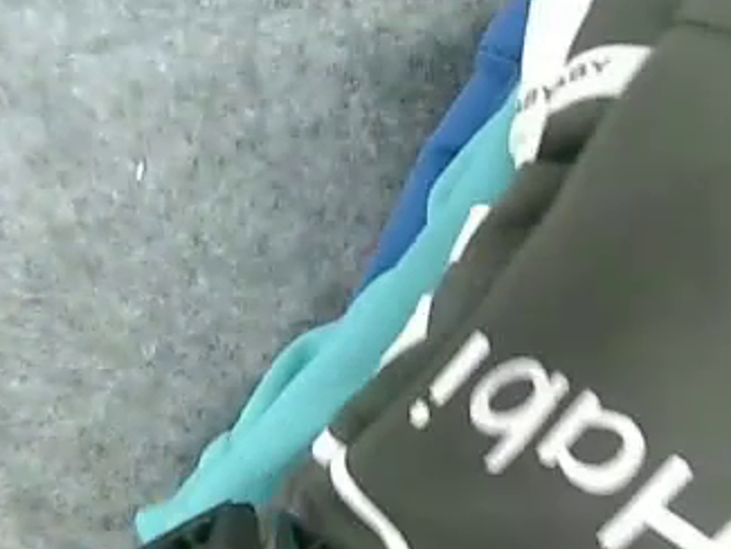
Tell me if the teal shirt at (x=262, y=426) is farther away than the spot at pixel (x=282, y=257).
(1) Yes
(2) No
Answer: 2
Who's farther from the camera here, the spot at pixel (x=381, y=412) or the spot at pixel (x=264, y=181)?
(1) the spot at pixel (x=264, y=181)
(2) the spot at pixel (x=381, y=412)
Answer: 1
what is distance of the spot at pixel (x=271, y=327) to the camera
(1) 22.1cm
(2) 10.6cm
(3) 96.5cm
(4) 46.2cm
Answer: 1
